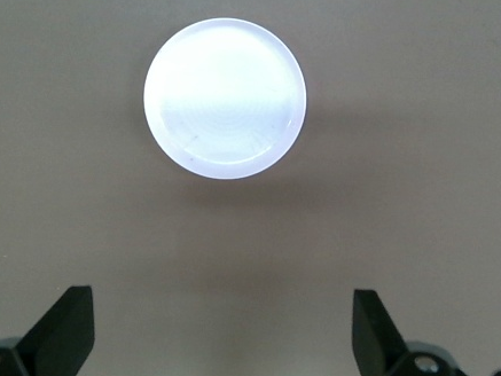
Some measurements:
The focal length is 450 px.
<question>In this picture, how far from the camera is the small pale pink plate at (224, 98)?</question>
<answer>It's 51.0 centimetres away.</answer>
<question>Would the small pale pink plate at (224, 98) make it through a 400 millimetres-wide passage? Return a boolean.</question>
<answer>True</answer>
